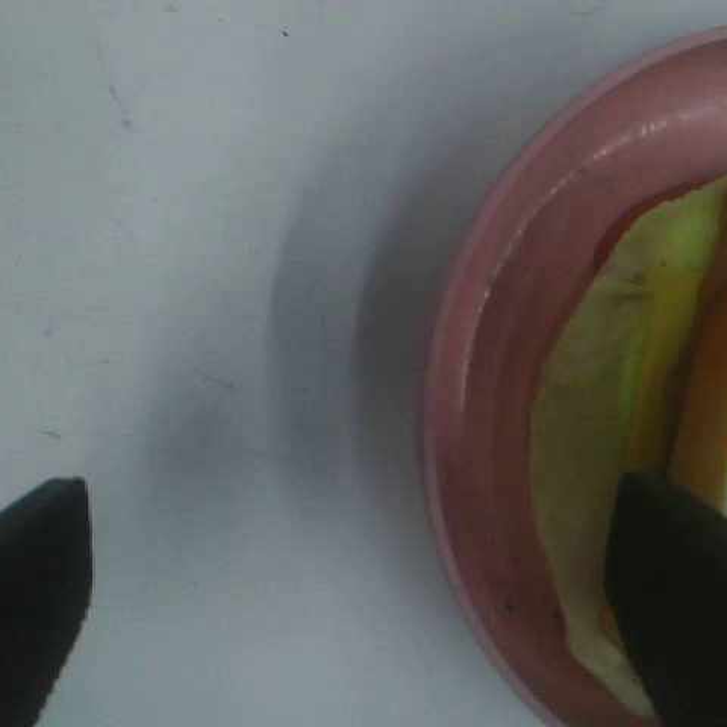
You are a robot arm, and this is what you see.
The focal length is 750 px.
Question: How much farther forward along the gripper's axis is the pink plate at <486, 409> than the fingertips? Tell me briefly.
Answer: Estimated 81 mm.

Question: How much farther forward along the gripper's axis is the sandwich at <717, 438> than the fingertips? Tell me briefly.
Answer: Estimated 50 mm.

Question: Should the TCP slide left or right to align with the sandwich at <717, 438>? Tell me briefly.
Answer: Right, as far as I can tell.

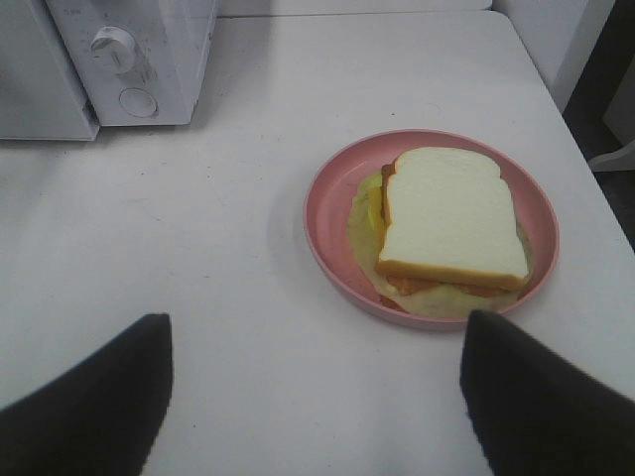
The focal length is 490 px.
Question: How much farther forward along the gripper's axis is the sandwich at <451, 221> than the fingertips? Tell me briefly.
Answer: Estimated 253 mm.

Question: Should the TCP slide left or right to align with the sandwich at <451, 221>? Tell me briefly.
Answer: Right, as far as I can tell.

